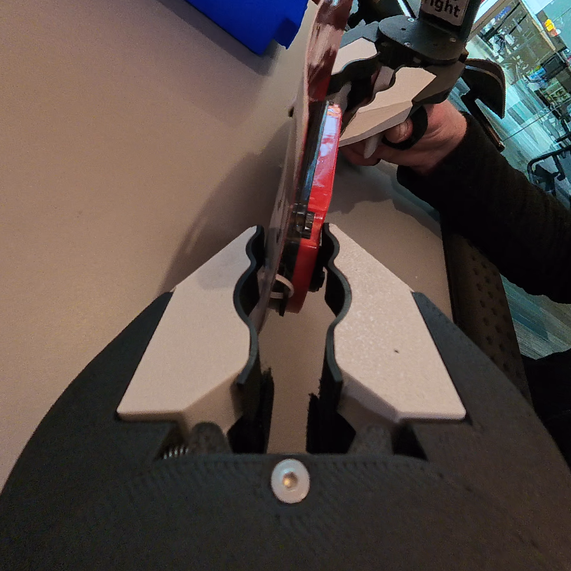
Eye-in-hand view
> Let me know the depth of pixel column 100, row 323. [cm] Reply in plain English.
Measured from the camera, pixel column 100, row 323 is 16.9 centimeters away.
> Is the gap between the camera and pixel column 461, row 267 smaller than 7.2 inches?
No
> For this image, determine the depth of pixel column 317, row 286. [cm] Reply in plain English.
From the viewpoint of this photo, pixel column 317, row 286 is 14.2 centimeters away.
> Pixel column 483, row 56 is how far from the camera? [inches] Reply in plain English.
Seen from the camera, pixel column 483, row 56 lies at a depth of 143.0 inches.
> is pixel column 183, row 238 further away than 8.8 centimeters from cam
Yes
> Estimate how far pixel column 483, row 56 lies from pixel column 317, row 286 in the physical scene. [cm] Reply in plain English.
The estimated distance from pixel column 483, row 56 to pixel column 317, row 286 is 512.3 centimeters.
